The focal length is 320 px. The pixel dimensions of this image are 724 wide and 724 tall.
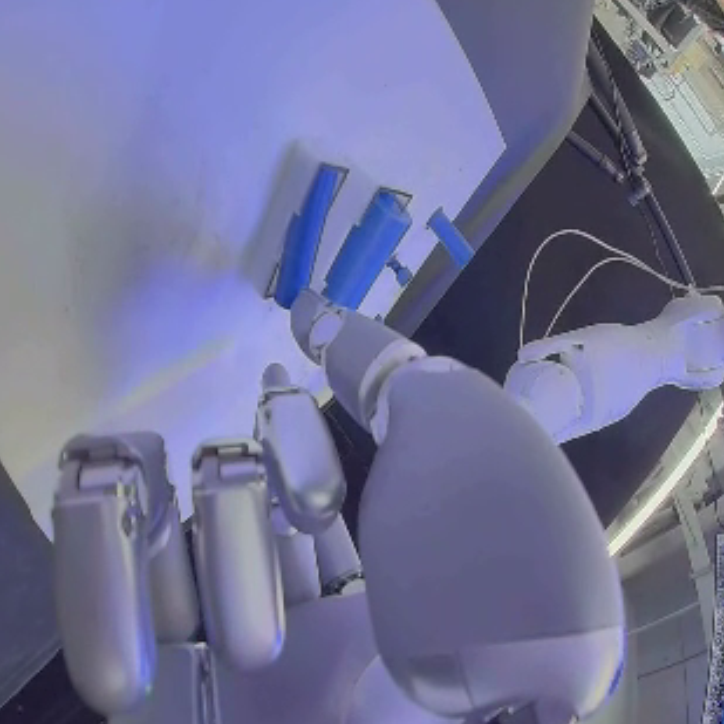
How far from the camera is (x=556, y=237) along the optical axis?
60.5 cm

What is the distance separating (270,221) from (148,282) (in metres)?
0.050

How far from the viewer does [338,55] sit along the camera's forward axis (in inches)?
3.41

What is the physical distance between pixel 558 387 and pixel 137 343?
0.371 meters

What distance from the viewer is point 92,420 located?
0.336ft

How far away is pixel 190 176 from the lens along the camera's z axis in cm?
8.1

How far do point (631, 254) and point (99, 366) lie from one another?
0.831m

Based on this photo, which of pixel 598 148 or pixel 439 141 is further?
pixel 598 148

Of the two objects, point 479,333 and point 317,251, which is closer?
point 317,251

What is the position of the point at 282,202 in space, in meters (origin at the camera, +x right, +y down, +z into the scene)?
(-0.031, -0.049, 0.115)

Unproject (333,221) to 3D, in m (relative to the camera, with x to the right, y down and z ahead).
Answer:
(-0.012, -0.049, 0.133)

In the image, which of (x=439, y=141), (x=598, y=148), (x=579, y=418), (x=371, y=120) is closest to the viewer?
(x=371, y=120)

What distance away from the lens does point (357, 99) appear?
0.108 metres

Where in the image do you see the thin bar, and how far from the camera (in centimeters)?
(308, 233), 11.8 centimeters

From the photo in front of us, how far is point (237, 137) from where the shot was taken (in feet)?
0.276

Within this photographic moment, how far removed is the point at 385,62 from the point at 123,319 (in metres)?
0.120

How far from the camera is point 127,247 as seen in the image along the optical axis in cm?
7.7

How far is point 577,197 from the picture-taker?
564 mm
